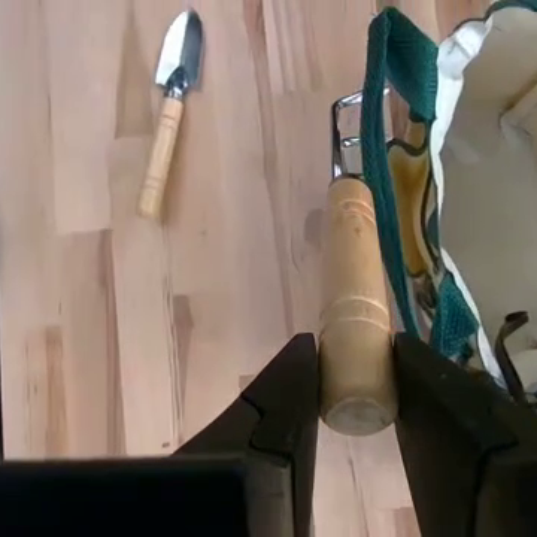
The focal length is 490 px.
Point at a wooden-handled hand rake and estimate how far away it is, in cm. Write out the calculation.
Pixel: (358, 284)
Endpoints: (323, 265), (383, 263)
Size in pixels = sqrt((383 - 323)**2 + (265 - 263)**2) = 60 px
True size ~ 1.5 cm
Distance = focal length * true size / size in pixels = 490 * 1.5 / 60 = 12.2 cm
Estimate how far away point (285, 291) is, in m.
0.359
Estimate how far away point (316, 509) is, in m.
0.343
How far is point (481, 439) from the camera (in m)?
0.061
